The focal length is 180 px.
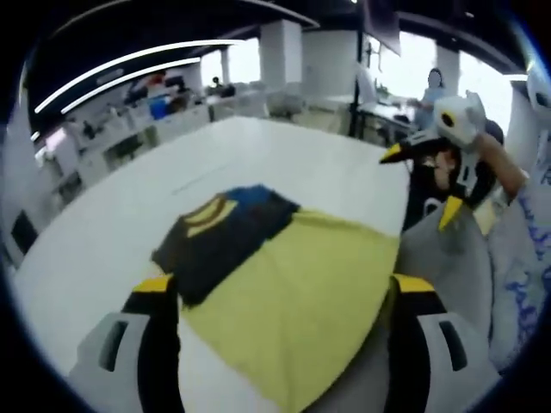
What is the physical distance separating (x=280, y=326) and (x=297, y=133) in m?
0.804

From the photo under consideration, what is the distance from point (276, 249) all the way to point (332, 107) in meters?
4.963

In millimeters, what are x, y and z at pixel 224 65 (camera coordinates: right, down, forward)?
(-1915, -4510, 4629)

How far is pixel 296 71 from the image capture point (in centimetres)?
371.5

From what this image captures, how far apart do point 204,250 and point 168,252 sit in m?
0.085

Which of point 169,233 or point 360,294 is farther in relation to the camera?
point 169,233

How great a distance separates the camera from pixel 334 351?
18.2 cm

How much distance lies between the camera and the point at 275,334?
209mm

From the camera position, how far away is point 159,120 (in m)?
1.725

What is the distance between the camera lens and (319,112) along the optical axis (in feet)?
14.498

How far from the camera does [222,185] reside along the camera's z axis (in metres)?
0.507

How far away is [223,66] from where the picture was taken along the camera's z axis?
4653mm

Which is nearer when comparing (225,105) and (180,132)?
(180,132)

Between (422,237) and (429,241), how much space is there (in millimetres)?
21

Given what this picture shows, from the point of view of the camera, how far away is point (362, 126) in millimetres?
1569

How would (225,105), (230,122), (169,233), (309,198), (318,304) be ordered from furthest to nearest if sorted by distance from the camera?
(225,105) > (230,122) > (309,198) > (169,233) > (318,304)

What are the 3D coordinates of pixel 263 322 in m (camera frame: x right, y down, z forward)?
(-0.026, 0.176, 0.224)
